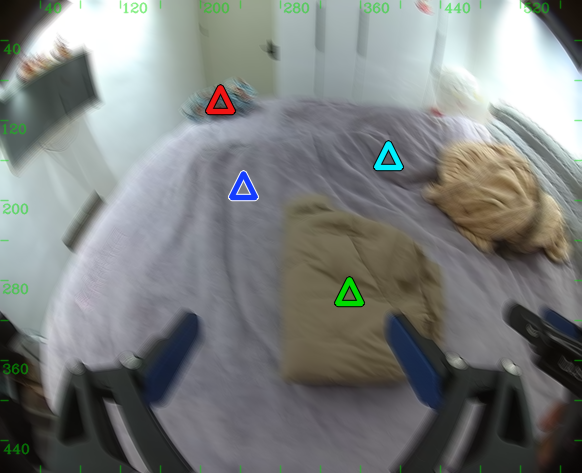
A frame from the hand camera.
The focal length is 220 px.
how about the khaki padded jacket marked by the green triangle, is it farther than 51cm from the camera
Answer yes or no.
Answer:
No.
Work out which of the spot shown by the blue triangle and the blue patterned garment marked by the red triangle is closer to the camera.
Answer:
spot shown by the blue triangle
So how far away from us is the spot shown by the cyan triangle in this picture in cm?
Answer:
68.6
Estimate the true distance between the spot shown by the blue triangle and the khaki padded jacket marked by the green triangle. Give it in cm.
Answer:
45.5
